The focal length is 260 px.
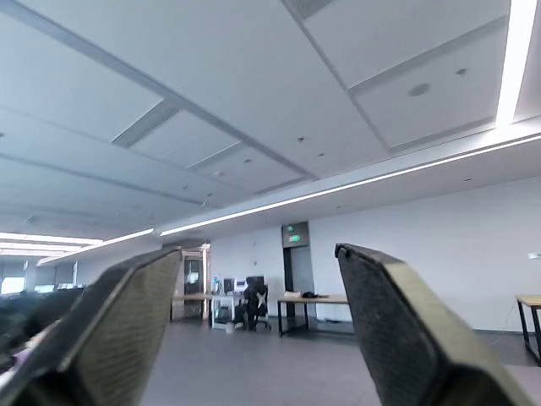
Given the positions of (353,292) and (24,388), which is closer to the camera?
(24,388)

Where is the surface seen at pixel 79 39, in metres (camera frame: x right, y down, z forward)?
(-1.048, -1.007, 1.408)

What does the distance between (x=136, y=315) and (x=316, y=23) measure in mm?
1764

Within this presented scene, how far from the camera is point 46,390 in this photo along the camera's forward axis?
4.7cm

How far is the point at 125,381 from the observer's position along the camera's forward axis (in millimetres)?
64

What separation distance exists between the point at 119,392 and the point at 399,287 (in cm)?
7.2

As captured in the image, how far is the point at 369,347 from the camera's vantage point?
74mm

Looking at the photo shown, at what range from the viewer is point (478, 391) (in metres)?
0.047

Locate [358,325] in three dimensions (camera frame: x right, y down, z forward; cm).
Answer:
(2.8, 3.3, 8.1)

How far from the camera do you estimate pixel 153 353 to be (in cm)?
7.6

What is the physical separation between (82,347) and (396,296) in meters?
0.070

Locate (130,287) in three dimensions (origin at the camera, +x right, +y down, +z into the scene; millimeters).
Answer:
(-35, 17, 66)

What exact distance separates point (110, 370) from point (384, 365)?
6.8cm

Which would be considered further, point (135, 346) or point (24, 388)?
point (135, 346)

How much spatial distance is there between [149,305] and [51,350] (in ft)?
0.082

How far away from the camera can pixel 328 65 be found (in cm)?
168.1

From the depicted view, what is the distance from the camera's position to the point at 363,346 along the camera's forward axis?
0.078 m

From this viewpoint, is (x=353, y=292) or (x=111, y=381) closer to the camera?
(x=111, y=381)

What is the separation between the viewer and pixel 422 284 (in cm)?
6.4

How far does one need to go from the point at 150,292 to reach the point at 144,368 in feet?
0.067

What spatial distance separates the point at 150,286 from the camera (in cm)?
7.4
